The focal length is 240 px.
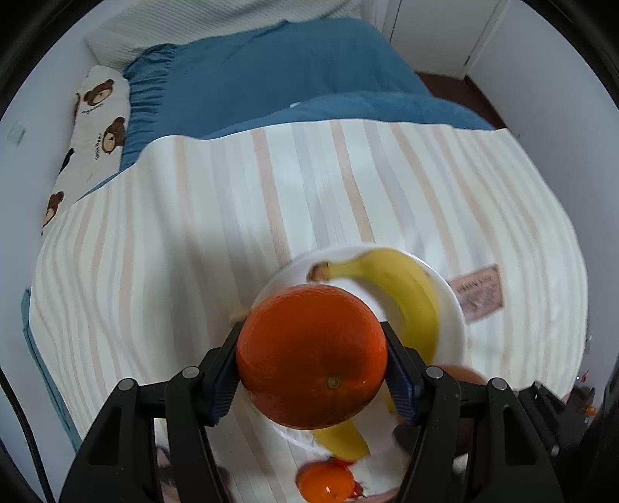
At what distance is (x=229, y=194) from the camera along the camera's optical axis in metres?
0.218

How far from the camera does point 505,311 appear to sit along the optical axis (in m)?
0.194

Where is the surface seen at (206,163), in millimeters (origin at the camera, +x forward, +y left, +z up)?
(208, 103, 100)

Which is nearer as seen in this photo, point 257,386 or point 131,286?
point 257,386

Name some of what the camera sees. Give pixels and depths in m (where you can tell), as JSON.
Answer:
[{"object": "white plate", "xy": [453, 310]}, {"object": "bear-print pillow", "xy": [99, 116]}, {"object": "blue quilt", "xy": [271, 74], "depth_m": 0.634}, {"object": "striped cloth", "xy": [194, 232], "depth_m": 0.196}]

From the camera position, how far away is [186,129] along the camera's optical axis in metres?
0.595

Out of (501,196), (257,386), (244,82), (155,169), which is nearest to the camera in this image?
(257,386)

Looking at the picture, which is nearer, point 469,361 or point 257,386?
point 257,386

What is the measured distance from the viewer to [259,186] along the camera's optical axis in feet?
0.727

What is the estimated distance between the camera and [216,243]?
0.681 ft

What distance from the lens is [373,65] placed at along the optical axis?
645 millimetres

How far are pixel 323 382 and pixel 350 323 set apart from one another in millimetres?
23

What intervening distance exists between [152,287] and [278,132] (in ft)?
0.660

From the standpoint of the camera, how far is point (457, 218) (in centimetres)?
21.9

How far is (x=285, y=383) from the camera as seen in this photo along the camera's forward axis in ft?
0.241

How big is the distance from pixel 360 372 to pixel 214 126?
2.472ft

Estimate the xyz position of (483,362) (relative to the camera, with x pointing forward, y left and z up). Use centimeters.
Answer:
(19.3, -19.1, -11.0)

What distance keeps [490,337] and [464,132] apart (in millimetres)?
278
